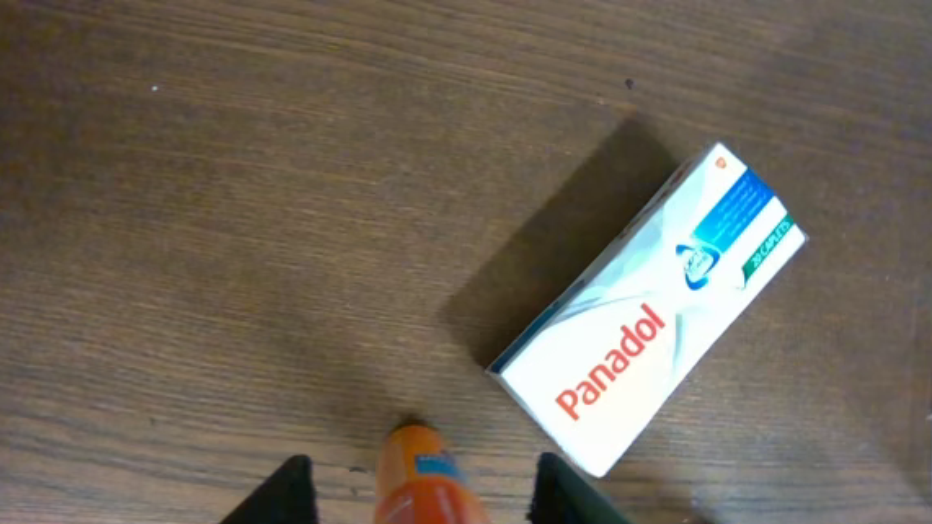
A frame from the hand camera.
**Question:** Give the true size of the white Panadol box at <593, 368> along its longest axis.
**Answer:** around 12.2 centimeters

